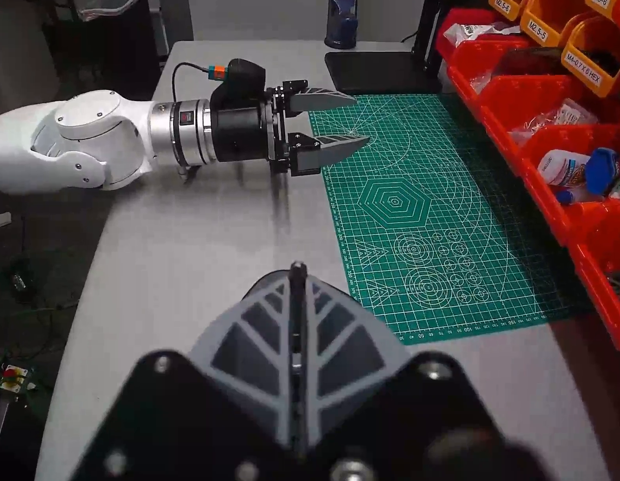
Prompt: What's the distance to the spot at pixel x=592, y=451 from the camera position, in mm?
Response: 311 mm.

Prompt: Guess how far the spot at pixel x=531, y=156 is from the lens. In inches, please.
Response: 14.2 in.

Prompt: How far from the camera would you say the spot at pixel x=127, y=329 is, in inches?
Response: 14.3 in.

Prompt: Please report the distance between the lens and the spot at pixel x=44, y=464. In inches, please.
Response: 11.1 in.

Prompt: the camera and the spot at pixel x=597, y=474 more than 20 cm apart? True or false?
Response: True.

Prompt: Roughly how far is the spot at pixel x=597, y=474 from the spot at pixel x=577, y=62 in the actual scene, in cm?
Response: 42.4 cm.

